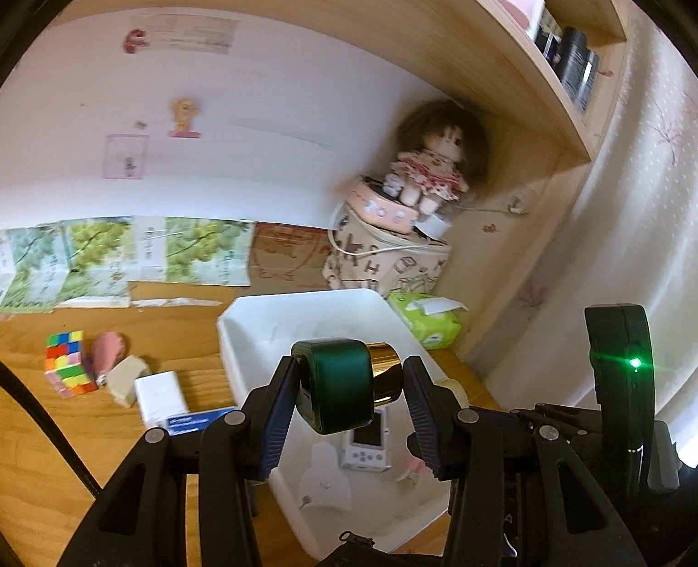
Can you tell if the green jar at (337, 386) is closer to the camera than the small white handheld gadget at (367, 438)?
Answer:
yes
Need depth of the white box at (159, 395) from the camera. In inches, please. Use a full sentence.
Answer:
The range from the camera to the white box at (159, 395) is 9.1 inches.
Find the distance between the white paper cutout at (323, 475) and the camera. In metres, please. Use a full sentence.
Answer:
In camera coordinates, the white paper cutout at (323, 475) has a depth of 0.240 metres.
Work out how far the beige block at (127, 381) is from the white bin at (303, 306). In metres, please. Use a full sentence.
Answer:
The 3D distance between the beige block at (127, 381) and the white bin at (303, 306) comes to 0.253 metres.
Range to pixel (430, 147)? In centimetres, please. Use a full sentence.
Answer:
The range from the camera to pixel (430, 147) is 42.5 centimetres.
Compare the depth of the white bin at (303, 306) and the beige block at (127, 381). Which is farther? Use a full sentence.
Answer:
Comparing the beige block at (127, 381) and the white bin at (303, 306), the more distant object is the white bin.
